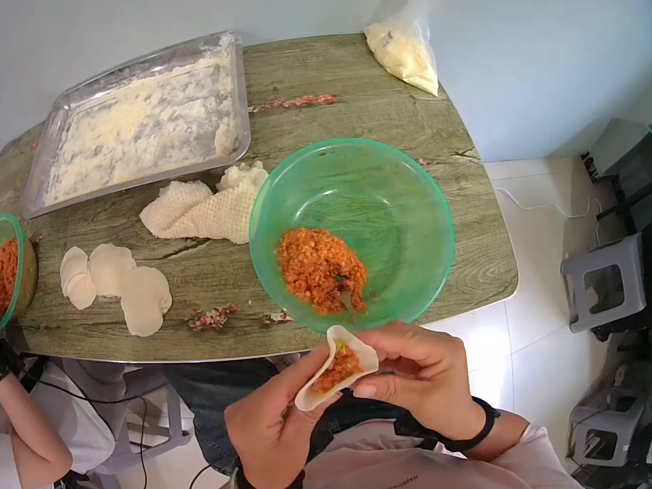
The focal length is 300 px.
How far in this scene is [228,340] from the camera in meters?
0.36

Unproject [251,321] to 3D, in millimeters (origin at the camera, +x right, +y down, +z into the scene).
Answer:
(-95, 101, 364)

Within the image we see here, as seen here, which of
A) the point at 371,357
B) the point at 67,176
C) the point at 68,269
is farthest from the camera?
the point at 67,176

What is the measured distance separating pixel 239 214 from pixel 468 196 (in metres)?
0.35

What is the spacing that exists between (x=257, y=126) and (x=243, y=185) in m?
0.15

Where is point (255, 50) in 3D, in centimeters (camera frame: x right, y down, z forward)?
(-13.2, -40.3, 50.0)

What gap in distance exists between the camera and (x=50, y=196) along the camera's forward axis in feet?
1.28

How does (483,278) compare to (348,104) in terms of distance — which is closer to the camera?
(483,278)

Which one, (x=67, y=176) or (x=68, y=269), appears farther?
(x=67, y=176)

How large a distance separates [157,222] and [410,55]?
52.7cm

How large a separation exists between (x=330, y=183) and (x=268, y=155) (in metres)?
0.11

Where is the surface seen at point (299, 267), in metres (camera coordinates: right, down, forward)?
(-0.031, 0.027, 0.344)

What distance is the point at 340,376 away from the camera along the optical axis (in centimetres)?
18.5

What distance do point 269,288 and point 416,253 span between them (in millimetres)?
199

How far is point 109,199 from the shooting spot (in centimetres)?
40.1

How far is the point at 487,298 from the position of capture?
1.275ft

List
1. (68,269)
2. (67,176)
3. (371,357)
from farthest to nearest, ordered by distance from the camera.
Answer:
(67,176) → (68,269) → (371,357)

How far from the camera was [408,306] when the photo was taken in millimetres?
329

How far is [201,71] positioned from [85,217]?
367 mm

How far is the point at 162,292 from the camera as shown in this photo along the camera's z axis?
0.36m

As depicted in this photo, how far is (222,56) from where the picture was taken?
0.49 meters

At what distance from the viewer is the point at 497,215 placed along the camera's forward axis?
42.7 cm

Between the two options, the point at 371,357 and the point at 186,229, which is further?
the point at 186,229
